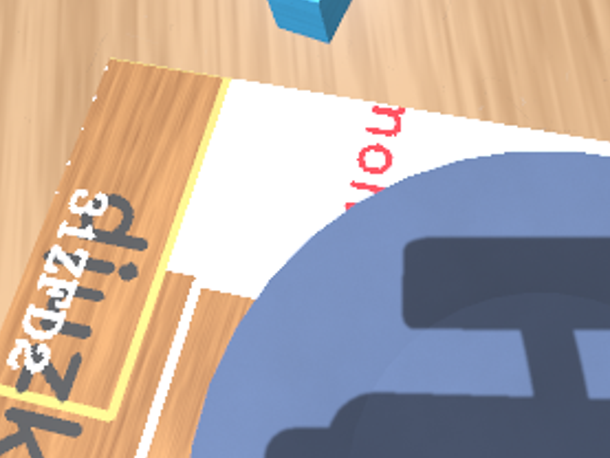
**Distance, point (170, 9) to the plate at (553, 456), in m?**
0.246 m.

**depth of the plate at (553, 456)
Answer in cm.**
19.1 cm.

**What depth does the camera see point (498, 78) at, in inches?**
10.0 in.

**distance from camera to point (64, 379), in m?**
0.243 m.

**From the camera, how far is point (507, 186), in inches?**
8.6 in.

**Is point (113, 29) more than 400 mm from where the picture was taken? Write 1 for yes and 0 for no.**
0

